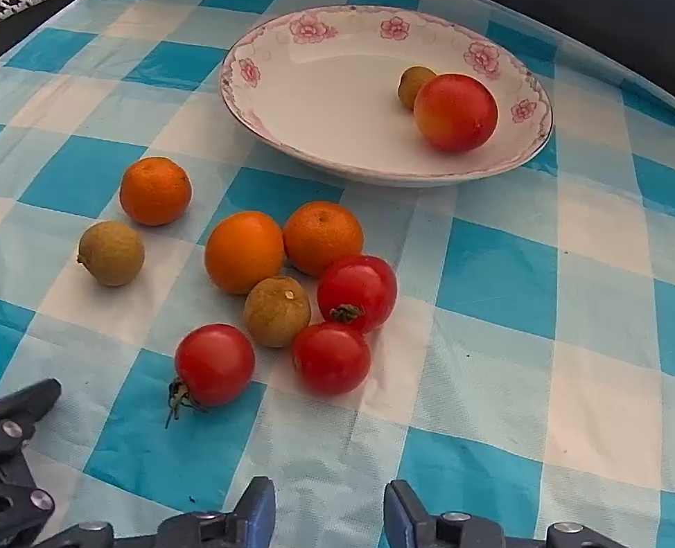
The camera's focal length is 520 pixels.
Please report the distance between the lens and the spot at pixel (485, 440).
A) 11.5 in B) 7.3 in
B
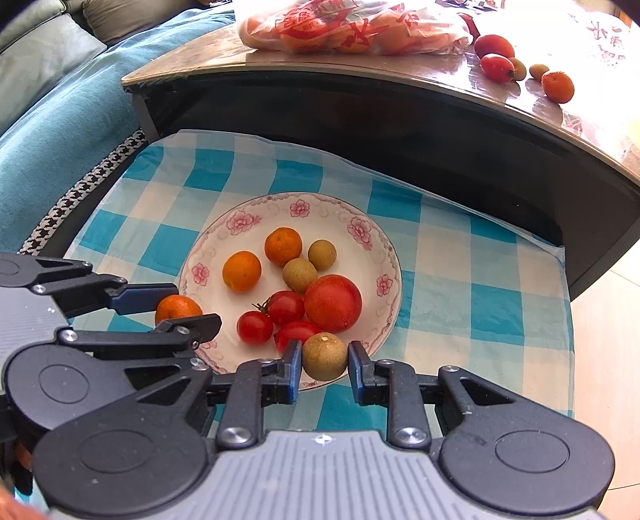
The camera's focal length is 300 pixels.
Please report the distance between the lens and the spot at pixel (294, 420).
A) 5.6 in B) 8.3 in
B
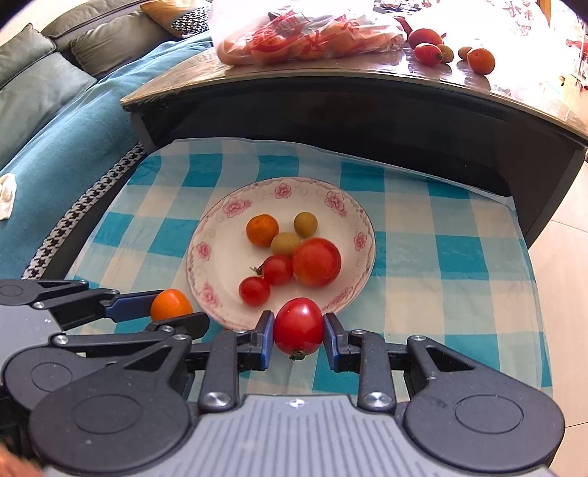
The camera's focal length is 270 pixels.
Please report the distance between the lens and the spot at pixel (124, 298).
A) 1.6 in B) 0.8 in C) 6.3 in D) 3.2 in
C
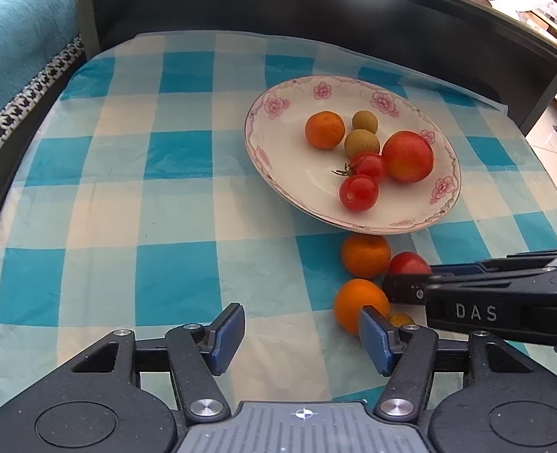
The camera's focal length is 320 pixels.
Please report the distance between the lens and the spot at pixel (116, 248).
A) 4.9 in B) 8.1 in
B
